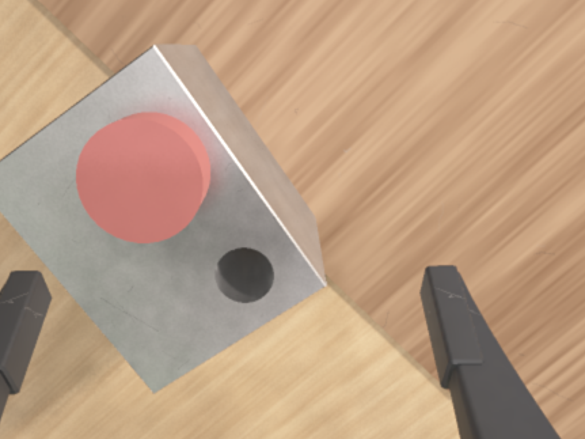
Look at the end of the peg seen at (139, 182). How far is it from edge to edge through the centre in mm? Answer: roughly 34mm
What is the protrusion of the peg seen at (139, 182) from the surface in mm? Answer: roughly 16mm
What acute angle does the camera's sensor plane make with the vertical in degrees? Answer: roughly 74 degrees
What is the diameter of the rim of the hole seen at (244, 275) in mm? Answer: roughly 18mm
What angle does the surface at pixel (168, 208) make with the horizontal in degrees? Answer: roughly 0 degrees
